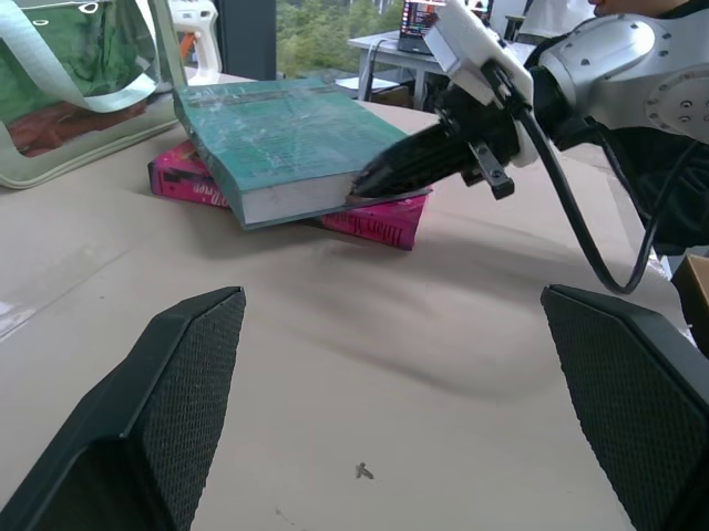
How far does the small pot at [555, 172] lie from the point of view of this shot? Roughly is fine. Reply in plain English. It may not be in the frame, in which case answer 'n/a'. n/a
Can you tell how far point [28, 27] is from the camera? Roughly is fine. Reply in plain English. 33 cm from the camera.
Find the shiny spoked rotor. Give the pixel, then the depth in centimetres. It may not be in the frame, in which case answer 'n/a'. n/a
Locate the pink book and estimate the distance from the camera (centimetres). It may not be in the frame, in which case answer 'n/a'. [378, 219], 34 cm
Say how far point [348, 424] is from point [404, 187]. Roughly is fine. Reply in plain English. It comes to 18 cm.
